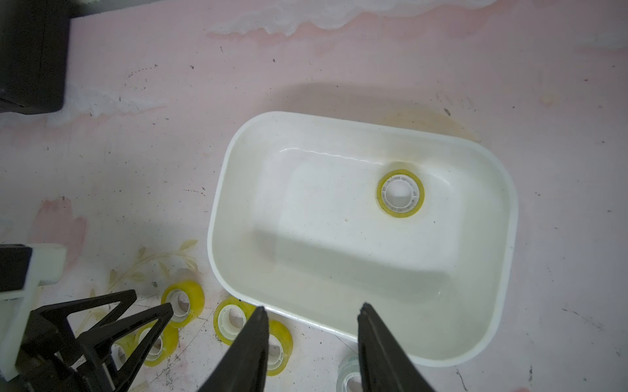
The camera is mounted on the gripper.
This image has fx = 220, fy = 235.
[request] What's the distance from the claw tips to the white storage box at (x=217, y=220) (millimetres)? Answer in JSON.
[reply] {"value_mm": 164}
